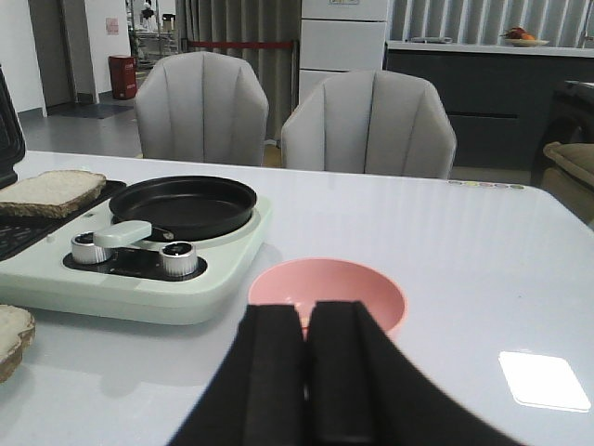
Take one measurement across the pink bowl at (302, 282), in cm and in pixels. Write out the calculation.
Physical size ≈ 13.1 cm
Edge pixels: (249, 292), (404, 297)
Apparent size = √((404 − 249)² + (297 − 292)²) = 155 px
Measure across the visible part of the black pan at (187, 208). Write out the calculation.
Physical size ≈ 15.5 cm
Edge pixels: (110, 210), (253, 206)
Apparent size = √((253 − 110)² + (210 − 206)²) = 143 px
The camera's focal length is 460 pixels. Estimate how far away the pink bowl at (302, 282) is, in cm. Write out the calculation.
Distance = focal length × physical size ÷ apparent size = 460 × 13.1 ÷ 155 = 38.9 cm
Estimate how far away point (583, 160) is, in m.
1.427
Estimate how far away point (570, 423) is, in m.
0.342
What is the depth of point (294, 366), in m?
0.090
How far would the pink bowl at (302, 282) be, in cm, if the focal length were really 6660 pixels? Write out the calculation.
Distance = focal length × physical size ÷ apparent size = 6660 × 13.1 ÷ 155 = 562.9 cm
